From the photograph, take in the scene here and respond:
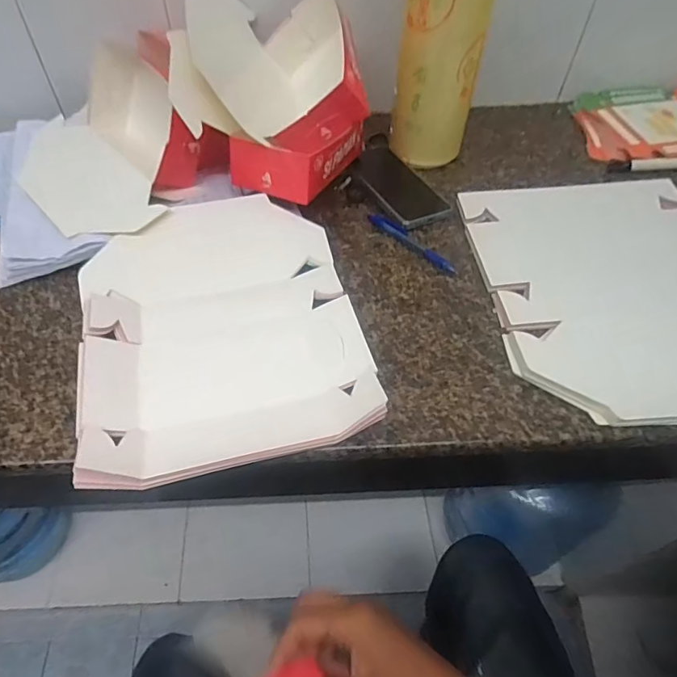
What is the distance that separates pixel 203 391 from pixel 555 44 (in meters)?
0.762

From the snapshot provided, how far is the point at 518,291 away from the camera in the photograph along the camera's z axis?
575 millimetres

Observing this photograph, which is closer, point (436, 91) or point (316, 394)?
point (316, 394)

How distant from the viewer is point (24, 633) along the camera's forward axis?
105.4 cm

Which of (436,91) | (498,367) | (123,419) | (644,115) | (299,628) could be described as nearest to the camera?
(299,628)

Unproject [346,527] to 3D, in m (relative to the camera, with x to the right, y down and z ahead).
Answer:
(0.018, 0.445, 1.137)

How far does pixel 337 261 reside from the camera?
0.612 m

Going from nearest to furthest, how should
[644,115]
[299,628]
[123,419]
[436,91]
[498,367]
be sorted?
[299,628] < [123,419] < [498,367] < [436,91] < [644,115]

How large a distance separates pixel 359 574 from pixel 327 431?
2.627 ft

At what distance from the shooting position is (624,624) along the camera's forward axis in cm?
104.3

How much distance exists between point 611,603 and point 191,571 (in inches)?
35.79

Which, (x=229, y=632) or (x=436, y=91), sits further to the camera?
(x=229, y=632)

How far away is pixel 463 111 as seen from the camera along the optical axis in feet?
2.278

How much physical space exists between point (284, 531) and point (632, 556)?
0.715 m

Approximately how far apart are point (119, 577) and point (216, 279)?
89.0 cm

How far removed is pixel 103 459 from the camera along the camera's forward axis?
39.6cm

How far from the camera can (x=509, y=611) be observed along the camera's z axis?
1.937 ft

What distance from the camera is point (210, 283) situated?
0.577 meters

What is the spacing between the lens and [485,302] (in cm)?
57.0

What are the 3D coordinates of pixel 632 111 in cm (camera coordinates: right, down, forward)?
(43.5, -33.5, 80.7)

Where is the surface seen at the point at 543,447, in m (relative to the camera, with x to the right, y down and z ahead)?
(0.184, 0.100, 0.461)

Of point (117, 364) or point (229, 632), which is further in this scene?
point (229, 632)

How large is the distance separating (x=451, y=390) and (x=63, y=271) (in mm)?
461
